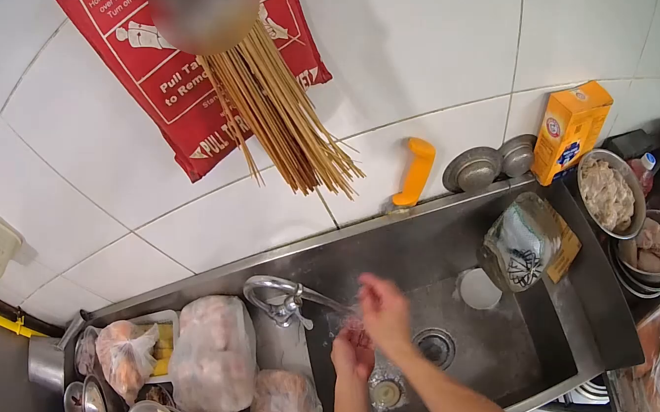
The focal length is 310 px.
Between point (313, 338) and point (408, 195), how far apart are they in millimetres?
478

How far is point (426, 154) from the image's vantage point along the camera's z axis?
385 millimetres

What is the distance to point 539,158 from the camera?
0.42 metres

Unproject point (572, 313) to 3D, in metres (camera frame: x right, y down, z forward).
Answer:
(0.466, 0.199, 0.426)

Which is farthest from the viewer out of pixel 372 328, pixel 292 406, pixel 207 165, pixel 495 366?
pixel 495 366

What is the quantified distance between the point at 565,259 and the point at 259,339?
2.153 feet

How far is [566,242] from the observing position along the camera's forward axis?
1.477ft

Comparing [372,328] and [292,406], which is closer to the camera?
[372,328]

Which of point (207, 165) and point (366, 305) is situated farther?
point (366, 305)

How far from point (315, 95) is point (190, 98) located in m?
0.14

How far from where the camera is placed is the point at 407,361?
388mm

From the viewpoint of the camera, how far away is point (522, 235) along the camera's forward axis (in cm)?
42.2

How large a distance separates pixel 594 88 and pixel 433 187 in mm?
330

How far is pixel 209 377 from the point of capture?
428 millimetres

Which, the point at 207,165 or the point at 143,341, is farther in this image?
the point at 143,341

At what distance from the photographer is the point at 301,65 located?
0.24 metres

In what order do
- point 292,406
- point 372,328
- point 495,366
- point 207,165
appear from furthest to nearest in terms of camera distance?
point 495,366, point 292,406, point 372,328, point 207,165

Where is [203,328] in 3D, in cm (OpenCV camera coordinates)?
(-24.8, 22.4, 51.6)

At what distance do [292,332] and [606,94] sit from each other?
2.362 ft

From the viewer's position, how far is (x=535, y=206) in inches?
18.35

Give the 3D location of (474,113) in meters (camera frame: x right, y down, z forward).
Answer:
(0.190, -0.130, 0.368)

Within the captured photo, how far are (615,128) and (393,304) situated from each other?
0.60 metres

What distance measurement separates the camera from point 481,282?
69.5cm
